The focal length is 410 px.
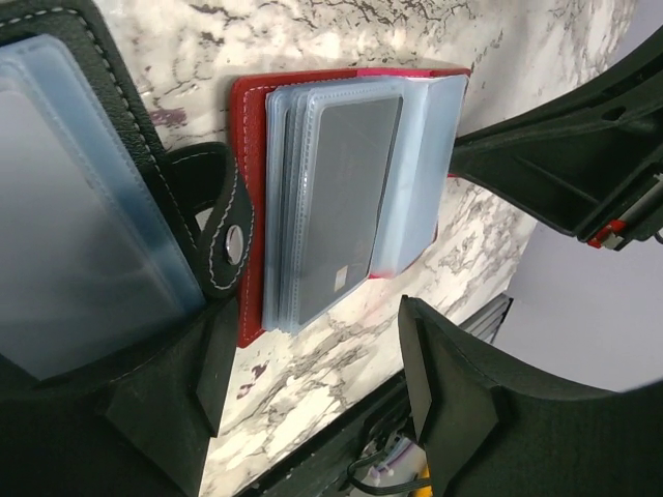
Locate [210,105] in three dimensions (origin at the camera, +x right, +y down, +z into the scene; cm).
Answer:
(-3.5, -4.2, 11.4)

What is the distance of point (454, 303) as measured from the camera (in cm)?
42.2

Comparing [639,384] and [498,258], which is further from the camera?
[639,384]

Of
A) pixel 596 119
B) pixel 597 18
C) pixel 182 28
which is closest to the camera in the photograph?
pixel 182 28

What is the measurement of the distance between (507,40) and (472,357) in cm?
22.9

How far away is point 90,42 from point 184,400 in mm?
82

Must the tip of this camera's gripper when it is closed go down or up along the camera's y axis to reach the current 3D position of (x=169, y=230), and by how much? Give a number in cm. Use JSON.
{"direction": "up", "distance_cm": 2.5}

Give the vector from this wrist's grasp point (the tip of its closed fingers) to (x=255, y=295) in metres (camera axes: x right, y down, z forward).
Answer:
(-0.022, -0.003, 0.000)

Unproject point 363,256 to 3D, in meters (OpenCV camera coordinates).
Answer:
(0.013, 0.001, 0.186)

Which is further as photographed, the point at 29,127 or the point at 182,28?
the point at 182,28

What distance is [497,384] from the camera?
6.9 cm

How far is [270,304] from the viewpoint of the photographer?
0.15 m

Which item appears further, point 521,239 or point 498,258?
point 521,239

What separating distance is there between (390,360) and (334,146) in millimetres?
248

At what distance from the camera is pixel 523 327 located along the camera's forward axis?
0.66 m

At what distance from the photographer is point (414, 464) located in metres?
0.59

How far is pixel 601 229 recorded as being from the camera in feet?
0.68

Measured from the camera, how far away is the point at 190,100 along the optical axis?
0.358 ft

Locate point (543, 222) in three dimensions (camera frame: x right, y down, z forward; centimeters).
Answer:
(11.7, -1.8, 22.7)

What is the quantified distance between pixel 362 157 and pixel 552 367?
0.63 metres

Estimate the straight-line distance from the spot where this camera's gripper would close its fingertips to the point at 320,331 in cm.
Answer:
7.9

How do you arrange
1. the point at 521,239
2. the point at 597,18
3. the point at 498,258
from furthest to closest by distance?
1. the point at 521,239
2. the point at 498,258
3. the point at 597,18

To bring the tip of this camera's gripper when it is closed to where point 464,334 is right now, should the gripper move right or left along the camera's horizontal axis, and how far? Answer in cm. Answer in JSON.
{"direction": "right", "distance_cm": 4.0}

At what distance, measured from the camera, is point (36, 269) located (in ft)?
0.29

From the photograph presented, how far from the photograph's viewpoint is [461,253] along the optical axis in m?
0.36

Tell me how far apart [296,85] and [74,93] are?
64 millimetres

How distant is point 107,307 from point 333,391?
0.20 meters
